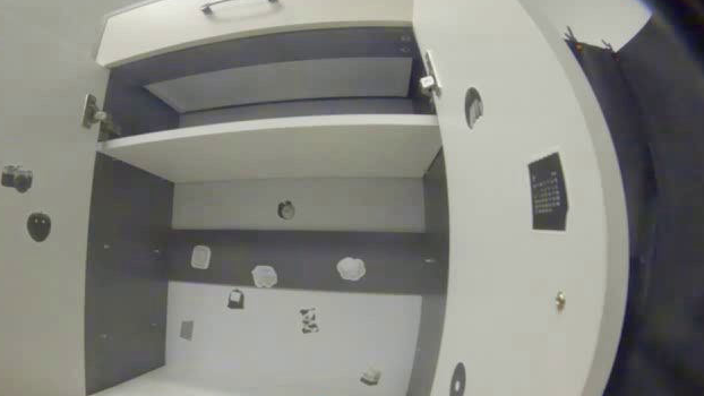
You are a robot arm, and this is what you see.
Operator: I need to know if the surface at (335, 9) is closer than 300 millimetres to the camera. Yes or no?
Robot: no
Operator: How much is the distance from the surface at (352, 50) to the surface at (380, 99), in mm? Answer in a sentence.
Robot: Measured point to point, the surface at (352, 50) and the surface at (380, 99) are 195 millimetres apart.
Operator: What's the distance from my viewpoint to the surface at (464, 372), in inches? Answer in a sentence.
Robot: The distance between the lens and the surface at (464, 372) is 10.0 inches.
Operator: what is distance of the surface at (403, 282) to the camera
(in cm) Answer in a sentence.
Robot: The surface at (403, 282) sits 62.4 centimetres from the camera.
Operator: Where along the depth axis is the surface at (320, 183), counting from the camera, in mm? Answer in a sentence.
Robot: The surface at (320, 183) sits 667 millimetres from the camera.
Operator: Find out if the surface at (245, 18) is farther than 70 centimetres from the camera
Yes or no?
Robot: no
